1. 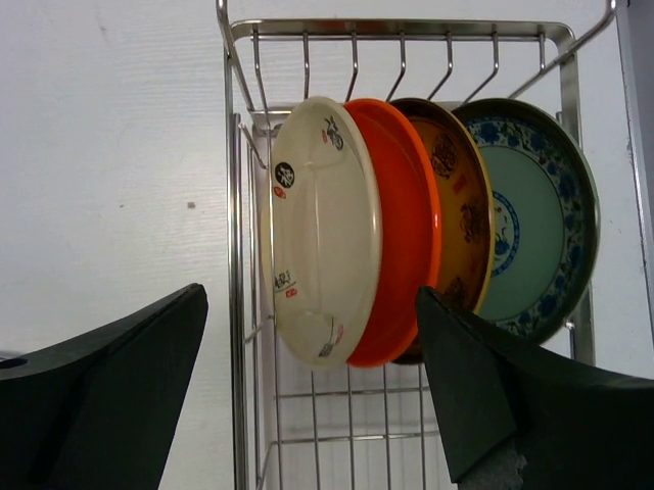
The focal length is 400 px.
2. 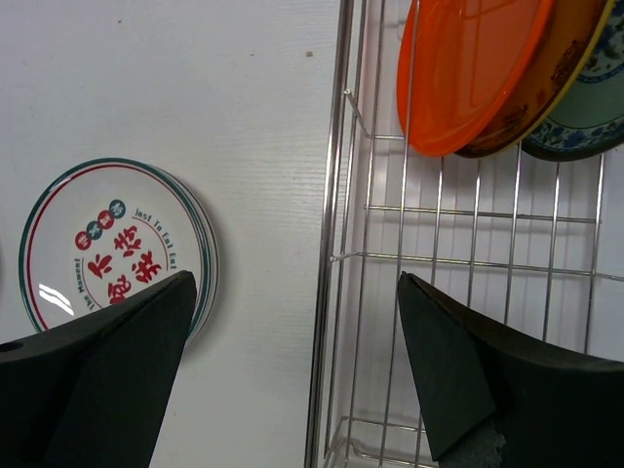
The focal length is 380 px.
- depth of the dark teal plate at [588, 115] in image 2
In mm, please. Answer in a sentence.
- It's 220 millimeters away.
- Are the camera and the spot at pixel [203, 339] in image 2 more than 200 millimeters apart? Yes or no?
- Yes
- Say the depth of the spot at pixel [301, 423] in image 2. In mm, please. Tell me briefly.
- Roughly 345 millimeters.
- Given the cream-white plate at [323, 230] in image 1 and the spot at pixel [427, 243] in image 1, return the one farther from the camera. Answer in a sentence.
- The cream-white plate at [323, 230] in image 1 is the farther one.
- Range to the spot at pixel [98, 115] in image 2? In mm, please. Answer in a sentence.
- The depth is 394 millimeters.
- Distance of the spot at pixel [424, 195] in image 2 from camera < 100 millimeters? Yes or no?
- No
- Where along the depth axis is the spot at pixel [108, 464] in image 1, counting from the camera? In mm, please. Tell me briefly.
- Close to 84 millimeters.
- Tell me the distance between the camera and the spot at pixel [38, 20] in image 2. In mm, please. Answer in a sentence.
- It's roughly 410 millimeters from the lens.
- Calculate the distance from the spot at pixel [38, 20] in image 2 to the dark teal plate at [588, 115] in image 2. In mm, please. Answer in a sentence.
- That's roughly 522 millimeters.
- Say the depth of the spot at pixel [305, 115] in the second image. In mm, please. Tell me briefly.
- About 346 millimeters from the camera.
